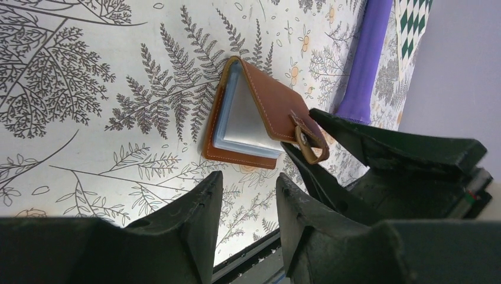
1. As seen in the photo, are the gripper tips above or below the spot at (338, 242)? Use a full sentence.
In the photo, the gripper tips are above the spot at (338, 242).
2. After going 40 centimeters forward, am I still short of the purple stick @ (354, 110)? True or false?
false
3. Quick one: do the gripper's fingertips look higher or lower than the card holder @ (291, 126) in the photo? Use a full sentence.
In the photo, the gripper's fingertips appear lower than the card holder @ (291, 126).
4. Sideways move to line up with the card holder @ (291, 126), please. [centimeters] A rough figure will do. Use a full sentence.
The left/right displacement of the card holder @ (291, 126) relative to the tool tip is 3 centimeters right.
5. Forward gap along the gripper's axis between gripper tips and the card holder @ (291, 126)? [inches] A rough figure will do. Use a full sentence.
Along the gripper's pointing direction, the card holder @ (291, 126) lies ahead of the fingertips by 2 inches.
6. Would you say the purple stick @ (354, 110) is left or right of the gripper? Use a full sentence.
The purple stick @ (354, 110) is positioned to the gripper's right.
